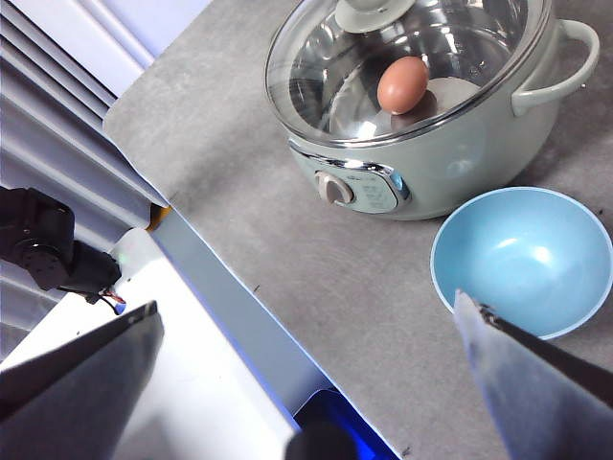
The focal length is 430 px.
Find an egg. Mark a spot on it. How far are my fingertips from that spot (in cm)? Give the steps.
Where the fingertips would meet: at (313, 311), depth ≈ 13.4 cm
Egg: at (402, 85), depth ≈ 39.6 cm
Ahead = object depth − fingertip depth = 39.6 − 13.4 = 26.2 cm
Right of the fingertips ≈ 8.1 cm
Down from the fingertips ≈ -15.7 cm
Distance = √(ahead² + right² + down²) = √(26.2² + 8.1² + (-15.7)²) = 31.6 cm
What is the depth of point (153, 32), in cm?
134.4
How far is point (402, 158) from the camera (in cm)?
31.9
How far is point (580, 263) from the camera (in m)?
0.32
